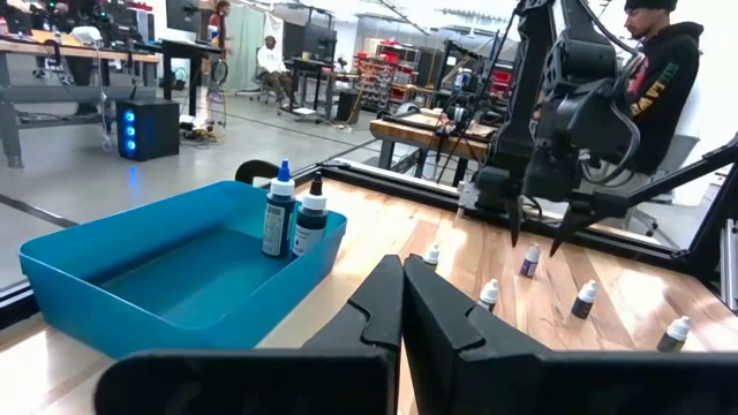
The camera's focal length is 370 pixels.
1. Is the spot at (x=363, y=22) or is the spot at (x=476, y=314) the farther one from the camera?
spot at (x=363, y=22)
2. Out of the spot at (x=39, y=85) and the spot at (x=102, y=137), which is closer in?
spot at (x=39, y=85)
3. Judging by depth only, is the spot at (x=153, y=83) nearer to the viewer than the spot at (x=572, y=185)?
No
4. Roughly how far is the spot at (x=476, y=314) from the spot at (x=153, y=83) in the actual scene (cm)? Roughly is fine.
441
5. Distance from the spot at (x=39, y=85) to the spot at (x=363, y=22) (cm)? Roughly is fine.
350
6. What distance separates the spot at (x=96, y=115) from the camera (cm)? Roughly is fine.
342
